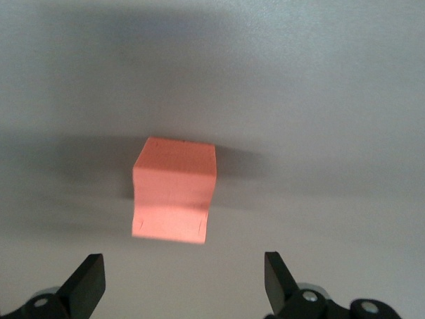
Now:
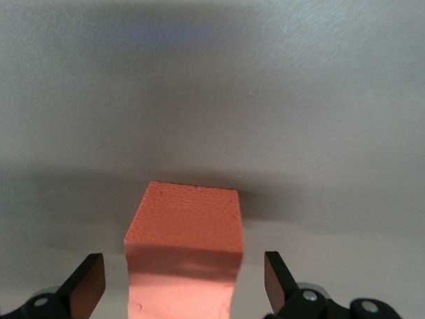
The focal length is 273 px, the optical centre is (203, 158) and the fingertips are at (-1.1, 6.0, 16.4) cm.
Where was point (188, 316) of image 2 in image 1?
[177, 231]
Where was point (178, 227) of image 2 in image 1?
[170, 163]
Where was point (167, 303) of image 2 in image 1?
[161, 220]
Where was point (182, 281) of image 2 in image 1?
[172, 202]
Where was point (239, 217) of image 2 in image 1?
[215, 160]
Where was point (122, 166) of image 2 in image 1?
[127, 126]
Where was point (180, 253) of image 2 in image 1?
[171, 179]
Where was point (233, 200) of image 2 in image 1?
[211, 150]
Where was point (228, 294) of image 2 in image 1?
[205, 213]
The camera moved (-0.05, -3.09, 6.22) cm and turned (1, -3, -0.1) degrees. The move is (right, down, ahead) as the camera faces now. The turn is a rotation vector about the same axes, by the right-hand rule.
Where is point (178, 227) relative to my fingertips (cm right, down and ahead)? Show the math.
In image 1: (170, 163)
Lens distortion: small
Corrected for the turn = (170, 163) rotated by (-1, 3, 0.1) degrees = (184, 168)
Parallax in y = 168 - 227 = -59 px
Pixels from centre = 168 - 158 = 10 px
Depth = (focal length × move down - pixels from centre × move ahead) / parallax = (273 × (-3.09) - 10 × 6.22) / (-59) = (-843.57 - 62.2) / (-59) = -905.77 / (-59) = 15.4 cm
Right of the camera = (x - centre x) × depth / focal length = (178 - 203) × 15.4 / 273 = -1.4 cm
Down from the camera = (y - centre y) × depth / focal length = (227 - 158) × 15.4 / 273 = 3.9 cm
Offset = (right, down, depth) - fingertips = (-1.4, 3.9, 15.4) - (-1.1, 6.0, 16.4) = (-0.3, -2.1, -1.0) cm
Is that point where the fingertips would close? no
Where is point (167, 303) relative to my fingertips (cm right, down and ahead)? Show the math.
In image 1: (161, 220)
Lens distortion: small
Corrected for the turn = (161, 220) rotated by (-1, 3, 0.1) degrees = (175, 225)
Parallax in y = 225 - 303 = -78 px
Pixels from centre = 225 - 158 = 67 px
Depth = (focal length × move down - pixels from centre × move ahead) / parallax = (273 × (-3.09) - 67 × 6.22) / (-78) = (-843.57 - 416.74) / (-78) = -1260.31 / (-78) = 16.2 cm
Right of the camera = (x - centre x) × depth / focal length = (167 - 203) × 16.2 / 273 = -2.1 cm
Down from the camera = (y - centre y) × depth / focal length = (303 - 158) × 16.2 / 273 = 8.6 cm
Offset = (right, down, depth) - fingertips = (-2.1, 8.6, 16.2) - (-1.1, 6.0, 16.4) = (-1.0, 2.6, -0.2) cm
Is that point where the fingertips would close? no
